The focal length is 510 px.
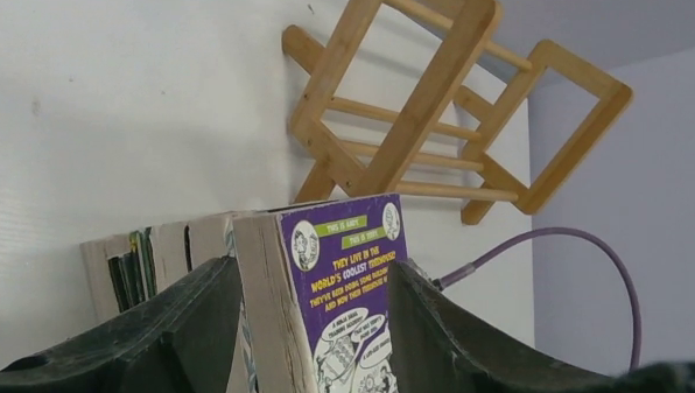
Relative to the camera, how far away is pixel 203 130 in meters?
0.461

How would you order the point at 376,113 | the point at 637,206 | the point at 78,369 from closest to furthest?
1. the point at 78,369
2. the point at 376,113
3. the point at 637,206

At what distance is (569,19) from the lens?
0.799 metres

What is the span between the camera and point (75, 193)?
0.372 m

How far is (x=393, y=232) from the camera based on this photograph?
310mm

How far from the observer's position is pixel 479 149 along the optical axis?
0.756 m

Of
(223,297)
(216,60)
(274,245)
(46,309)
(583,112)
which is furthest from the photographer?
(583,112)

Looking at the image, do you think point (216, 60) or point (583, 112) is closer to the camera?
point (216, 60)

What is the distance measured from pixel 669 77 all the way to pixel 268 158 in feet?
2.458

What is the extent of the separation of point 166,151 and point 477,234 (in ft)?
1.734

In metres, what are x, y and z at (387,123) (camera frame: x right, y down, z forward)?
(0.051, -0.095, 0.665)

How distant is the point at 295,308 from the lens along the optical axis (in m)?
0.217

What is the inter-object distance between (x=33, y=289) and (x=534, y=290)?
2.794ft

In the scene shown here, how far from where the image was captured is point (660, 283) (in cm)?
83.4

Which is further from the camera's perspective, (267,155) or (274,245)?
(267,155)

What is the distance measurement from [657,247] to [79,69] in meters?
0.874

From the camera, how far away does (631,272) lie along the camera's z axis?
0.866 meters

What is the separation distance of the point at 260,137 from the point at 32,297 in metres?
0.250

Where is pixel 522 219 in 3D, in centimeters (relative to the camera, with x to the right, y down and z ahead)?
(31.7, 4.3, 92.7)

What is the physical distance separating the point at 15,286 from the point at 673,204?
3.015 ft

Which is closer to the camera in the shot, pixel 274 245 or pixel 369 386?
pixel 274 245

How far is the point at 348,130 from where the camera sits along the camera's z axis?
0.606 meters

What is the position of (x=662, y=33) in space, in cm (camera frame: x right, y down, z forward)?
(50.1, -26.0, 82.6)
